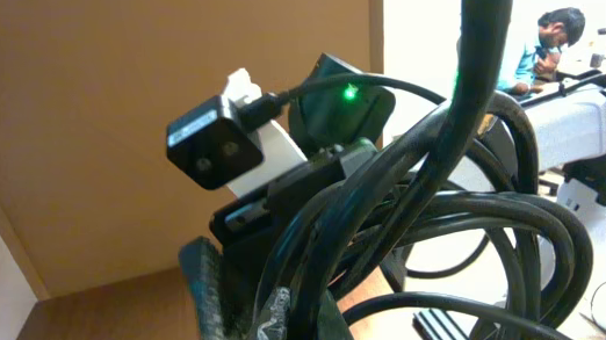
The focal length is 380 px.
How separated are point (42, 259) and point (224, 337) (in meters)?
0.853

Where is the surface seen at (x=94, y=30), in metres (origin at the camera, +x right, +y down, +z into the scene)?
(-0.378, -0.253, 0.688)

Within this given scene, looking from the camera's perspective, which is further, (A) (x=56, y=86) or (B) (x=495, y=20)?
(A) (x=56, y=86)

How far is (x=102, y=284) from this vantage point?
883mm

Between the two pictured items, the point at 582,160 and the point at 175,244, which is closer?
the point at 582,160

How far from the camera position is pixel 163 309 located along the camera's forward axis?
783 mm

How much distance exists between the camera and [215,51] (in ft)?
2.452

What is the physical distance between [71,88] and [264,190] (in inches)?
25.71

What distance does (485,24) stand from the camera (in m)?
0.066

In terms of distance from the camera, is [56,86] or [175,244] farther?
[175,244]

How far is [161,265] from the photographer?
2.955ft

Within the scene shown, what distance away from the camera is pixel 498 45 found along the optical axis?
0.223ft

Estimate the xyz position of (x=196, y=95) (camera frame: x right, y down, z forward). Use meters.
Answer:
(-0.216, -0.151, 0.772)

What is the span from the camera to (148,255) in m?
0.884

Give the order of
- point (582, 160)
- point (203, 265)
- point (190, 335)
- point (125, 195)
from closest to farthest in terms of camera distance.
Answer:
point (203, 265) → point (582, 160) → point (190, 335) → point (125, 195)

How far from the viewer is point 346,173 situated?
0.208 m

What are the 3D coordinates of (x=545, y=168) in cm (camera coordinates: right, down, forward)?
(20.7, -0.1, 31.7)

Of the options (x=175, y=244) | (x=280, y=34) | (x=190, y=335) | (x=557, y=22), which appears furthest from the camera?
(x=557, y=22)

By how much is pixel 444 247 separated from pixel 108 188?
74.7 cm

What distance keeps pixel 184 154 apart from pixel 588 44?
3273mm

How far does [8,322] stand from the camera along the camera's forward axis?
740 millimetres

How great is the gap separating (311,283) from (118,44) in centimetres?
75.6
